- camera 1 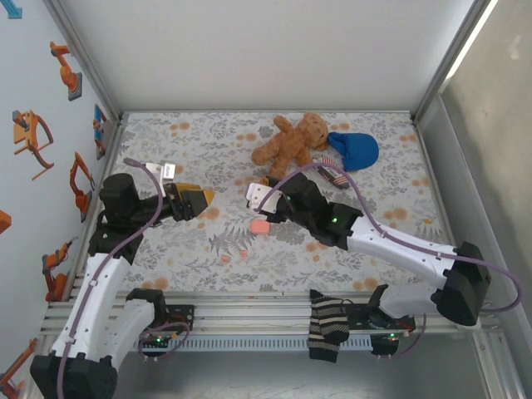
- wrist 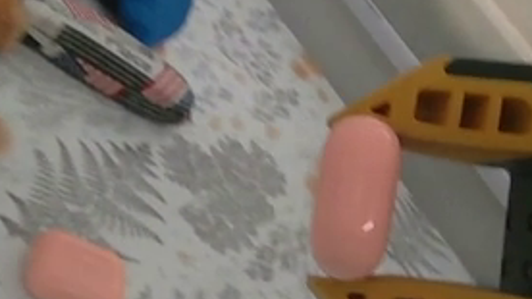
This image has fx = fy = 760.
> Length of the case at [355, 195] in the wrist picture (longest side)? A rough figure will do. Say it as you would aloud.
Four centimetres
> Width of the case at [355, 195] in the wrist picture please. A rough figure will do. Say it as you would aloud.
Two centimetres
